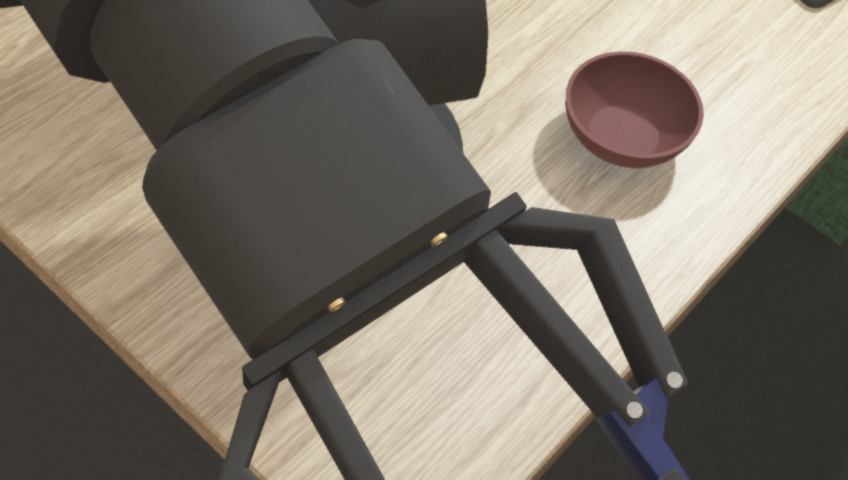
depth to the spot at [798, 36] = 76.0 centimetres
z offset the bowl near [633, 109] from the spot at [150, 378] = 11.4 centimetres
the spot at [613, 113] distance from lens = 70.2 centimetres
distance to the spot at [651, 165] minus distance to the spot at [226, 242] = 37.8 centimetres
